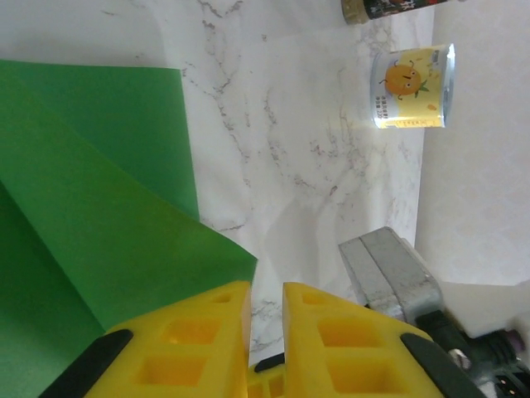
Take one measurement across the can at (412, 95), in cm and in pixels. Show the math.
Real span ~ 6.9 cm
Opposite edges: (412, 49), (413, 127)
Apparent span = sqrt((413 - 412)**2 + (127 - 49)**2) = 78 px
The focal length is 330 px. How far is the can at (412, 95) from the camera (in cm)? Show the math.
Depth = focal length * real span / apparent span = 330 * 6.9 / 78 = 29.2 cm
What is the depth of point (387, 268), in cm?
11.5
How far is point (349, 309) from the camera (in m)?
0.072
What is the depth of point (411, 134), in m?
0.491
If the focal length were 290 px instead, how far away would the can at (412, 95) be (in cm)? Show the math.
Depth = focal length * real span / apparent span = 290 * 6.9 / 78 = 25.7 cm
